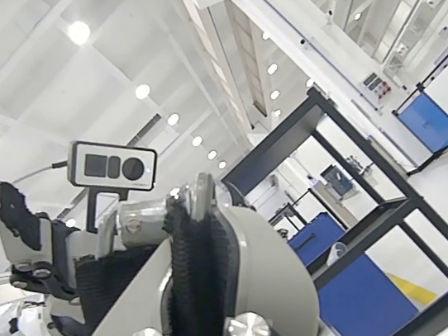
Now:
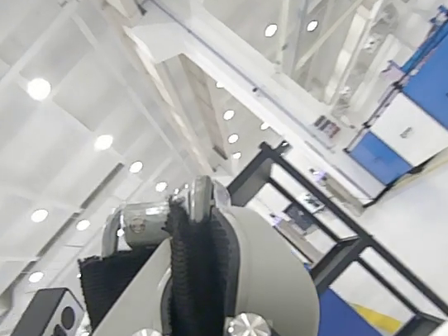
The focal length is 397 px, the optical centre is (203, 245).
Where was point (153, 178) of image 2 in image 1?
[189, 132]
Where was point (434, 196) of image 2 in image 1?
out of view
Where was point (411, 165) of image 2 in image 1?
out of view
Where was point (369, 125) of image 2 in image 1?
[422, 87]
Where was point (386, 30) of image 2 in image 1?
out of view
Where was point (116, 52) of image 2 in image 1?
out of view
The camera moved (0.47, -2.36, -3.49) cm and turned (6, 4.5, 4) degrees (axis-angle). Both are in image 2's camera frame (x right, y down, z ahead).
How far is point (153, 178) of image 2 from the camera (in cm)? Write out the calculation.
Match in image 1: (189, 132)
Lens distortion: small
Without the rotation = (189, 132) rotated by (-6, -4.5, -4) degrees = (152, 177)
Parallax in x = 152 − 153 = -1 px, too small to triangulate
Depth by eye ≈ 728.9 cm
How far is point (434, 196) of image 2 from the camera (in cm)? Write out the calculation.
Match in image 1: out of view, so can't triangulate
Depth by eye ≈ 393.0 cm
